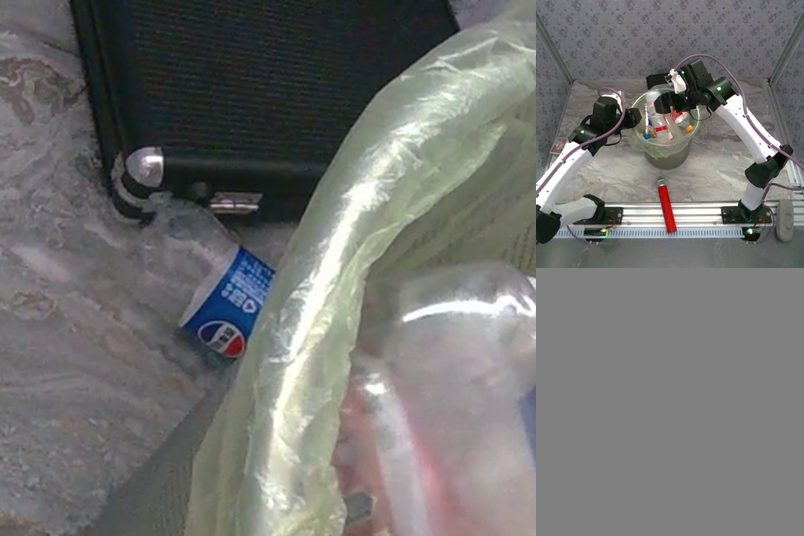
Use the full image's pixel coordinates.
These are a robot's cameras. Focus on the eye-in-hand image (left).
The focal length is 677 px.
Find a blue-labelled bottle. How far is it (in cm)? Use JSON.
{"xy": [222, 299], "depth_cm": 35.3}
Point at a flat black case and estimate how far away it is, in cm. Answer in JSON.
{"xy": [255, 51], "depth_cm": 41.8}
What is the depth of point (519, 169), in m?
0.163
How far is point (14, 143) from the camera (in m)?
0.387
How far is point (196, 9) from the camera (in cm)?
40.7
